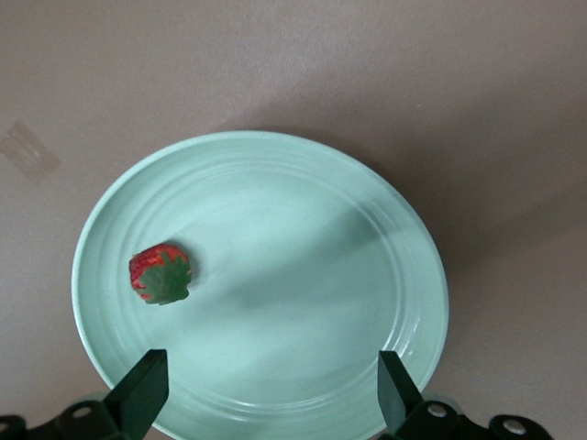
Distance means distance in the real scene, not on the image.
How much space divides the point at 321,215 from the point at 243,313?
0.249ft

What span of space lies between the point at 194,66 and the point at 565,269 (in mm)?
225

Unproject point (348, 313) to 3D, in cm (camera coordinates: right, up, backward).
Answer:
(3.0, -5.2, -20.5)

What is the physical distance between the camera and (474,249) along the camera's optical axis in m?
0.195

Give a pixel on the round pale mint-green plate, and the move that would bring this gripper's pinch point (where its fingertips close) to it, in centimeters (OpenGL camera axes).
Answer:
[403,266], offset (6.6, 4.0, -2.1)

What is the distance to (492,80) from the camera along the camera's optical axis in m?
0.168

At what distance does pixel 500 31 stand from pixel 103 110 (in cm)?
19.7

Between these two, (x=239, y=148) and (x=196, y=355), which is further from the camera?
(x=196, y=355)

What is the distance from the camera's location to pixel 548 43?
0.533 ft

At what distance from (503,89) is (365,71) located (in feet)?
0.220

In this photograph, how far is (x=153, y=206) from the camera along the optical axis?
0.189 meters

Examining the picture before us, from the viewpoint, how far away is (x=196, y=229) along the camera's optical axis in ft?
0.642

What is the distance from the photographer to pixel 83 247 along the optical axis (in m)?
0.178

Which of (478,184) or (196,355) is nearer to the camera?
(478,184)

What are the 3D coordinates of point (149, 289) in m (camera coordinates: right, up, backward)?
(-0.074, -0.033, -0.179)

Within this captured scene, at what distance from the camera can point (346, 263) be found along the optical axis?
0.643 ft

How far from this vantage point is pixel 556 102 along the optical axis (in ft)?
0.557
